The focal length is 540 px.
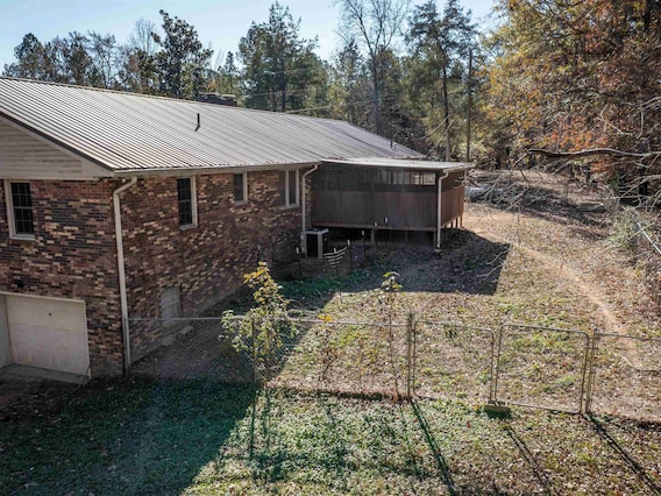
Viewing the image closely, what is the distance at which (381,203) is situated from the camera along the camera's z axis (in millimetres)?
18956

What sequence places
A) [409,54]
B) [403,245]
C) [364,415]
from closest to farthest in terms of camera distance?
[364,415] → [403,245] → [409,54]

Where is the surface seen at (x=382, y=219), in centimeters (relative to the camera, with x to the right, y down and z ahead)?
(183, -100, 1900)

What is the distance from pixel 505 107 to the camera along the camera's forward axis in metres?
19.4

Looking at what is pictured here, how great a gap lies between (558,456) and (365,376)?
3498 mm

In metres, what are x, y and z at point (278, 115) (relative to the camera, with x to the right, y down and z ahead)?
(-2.29, -5.86, 24.00)

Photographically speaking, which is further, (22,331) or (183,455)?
(22,331)

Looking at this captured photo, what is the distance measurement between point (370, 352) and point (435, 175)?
9382 mm

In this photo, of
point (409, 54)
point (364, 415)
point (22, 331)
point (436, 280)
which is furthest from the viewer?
point (409, 54)

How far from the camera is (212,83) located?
52.0 m

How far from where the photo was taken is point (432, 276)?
16293mm

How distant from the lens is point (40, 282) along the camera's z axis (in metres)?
10.8

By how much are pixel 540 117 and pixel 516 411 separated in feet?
33.4

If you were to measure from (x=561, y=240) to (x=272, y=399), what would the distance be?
1608 cm

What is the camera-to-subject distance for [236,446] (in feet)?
25.2

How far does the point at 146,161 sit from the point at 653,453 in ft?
31.1

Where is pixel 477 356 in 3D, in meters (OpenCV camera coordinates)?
(2.83, 2.09, 10.33)

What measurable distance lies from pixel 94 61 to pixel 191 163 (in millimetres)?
46082

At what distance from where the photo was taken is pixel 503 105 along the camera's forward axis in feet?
64.8

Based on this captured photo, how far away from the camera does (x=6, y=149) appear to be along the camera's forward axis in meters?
10.2

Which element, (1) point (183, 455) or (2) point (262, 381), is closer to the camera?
(1) point (183, 455)

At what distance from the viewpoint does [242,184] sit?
14606 mm
